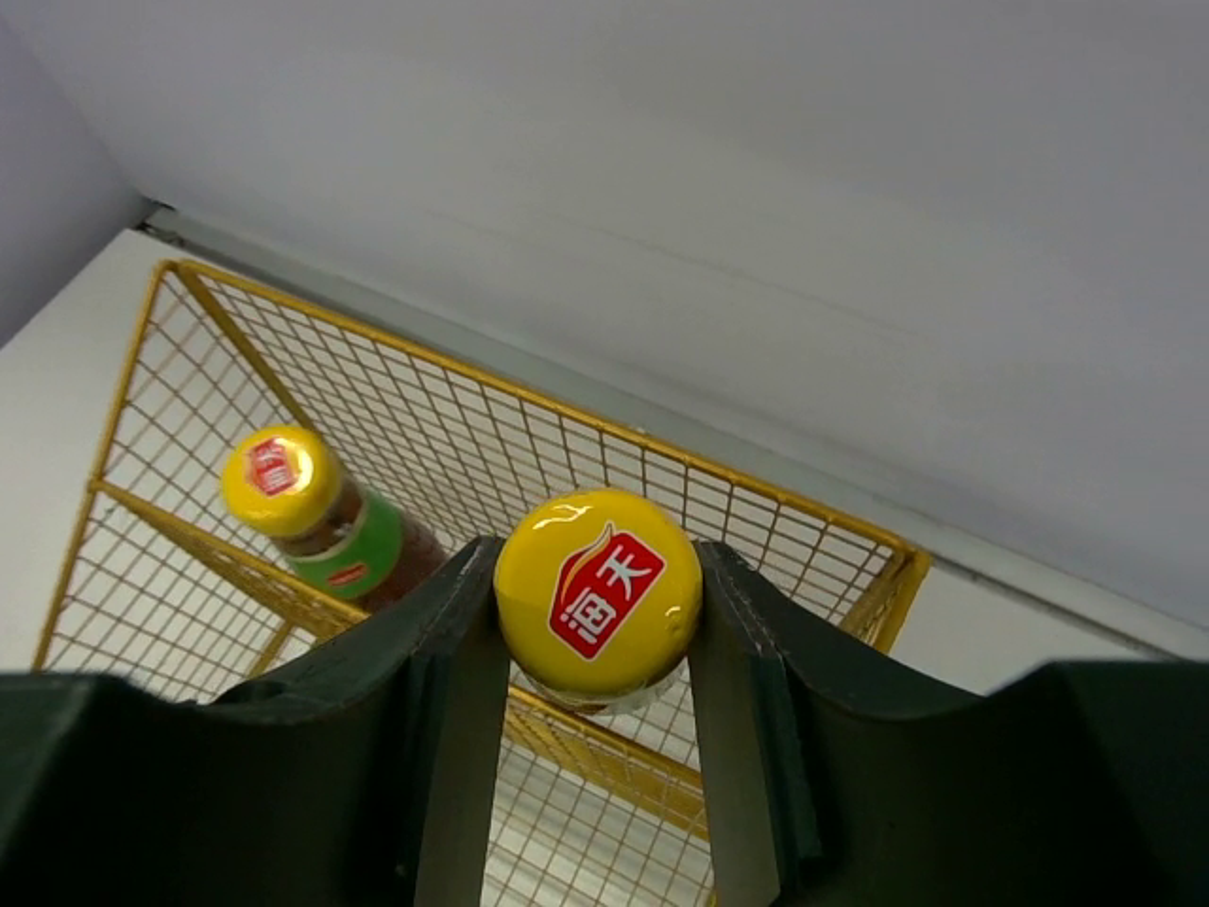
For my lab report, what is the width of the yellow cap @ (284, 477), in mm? 33
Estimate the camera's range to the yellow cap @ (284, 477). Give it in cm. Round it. 22
